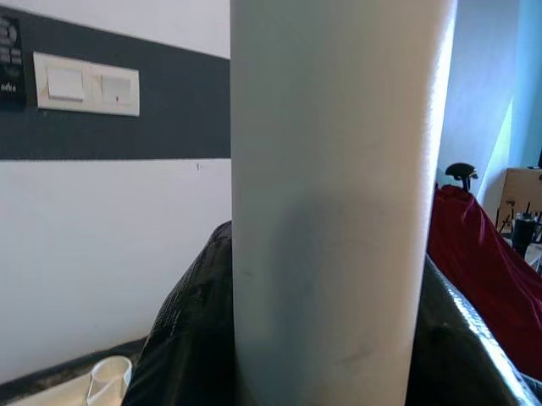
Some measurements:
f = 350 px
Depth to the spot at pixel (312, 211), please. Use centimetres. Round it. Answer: 6 centimetres
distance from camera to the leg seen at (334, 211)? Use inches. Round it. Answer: 2 inches
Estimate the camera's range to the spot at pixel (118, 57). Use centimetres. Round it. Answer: 58 centimetres
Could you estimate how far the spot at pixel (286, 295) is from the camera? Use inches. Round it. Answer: 2 inches
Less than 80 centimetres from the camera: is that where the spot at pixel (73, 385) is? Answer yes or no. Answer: Yes
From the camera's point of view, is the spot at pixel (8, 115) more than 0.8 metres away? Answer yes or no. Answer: No
